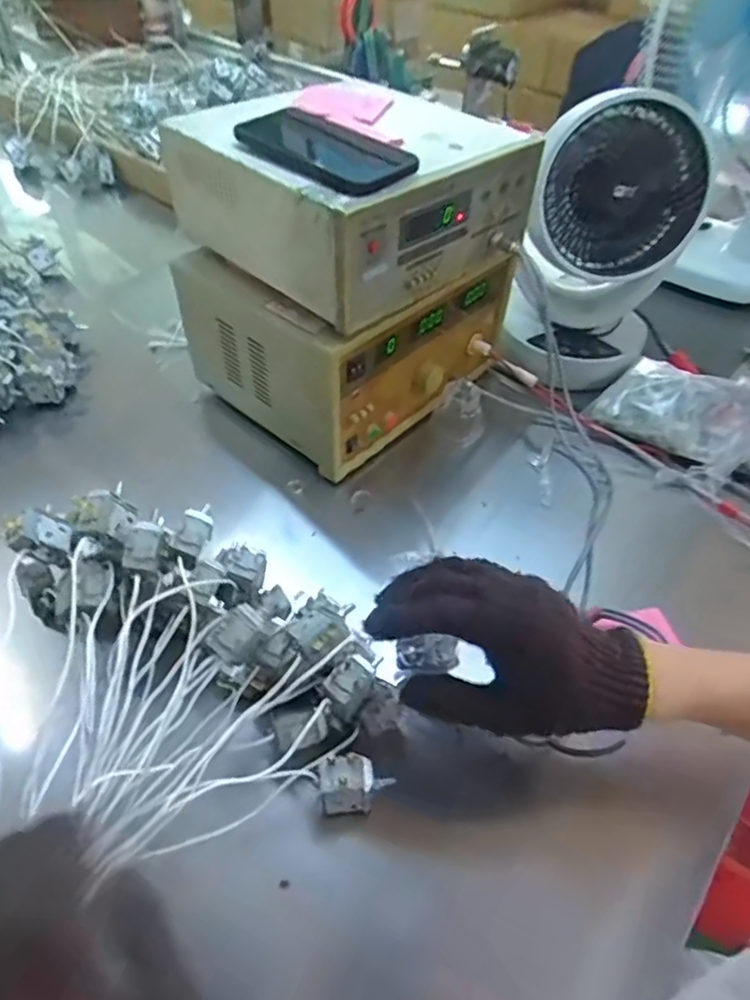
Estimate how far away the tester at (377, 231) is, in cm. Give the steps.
Edges: (161, 133), (523, 234)
Real size: about 38.0 cm
Size in the image = sqrt((523 - 161)^2 + (234 - 133)^2) = 376 px
Focal length: about 590 px
Depth = focal length * real size / size in the image = 590 * 38.0 / 376 = 59.6 cm
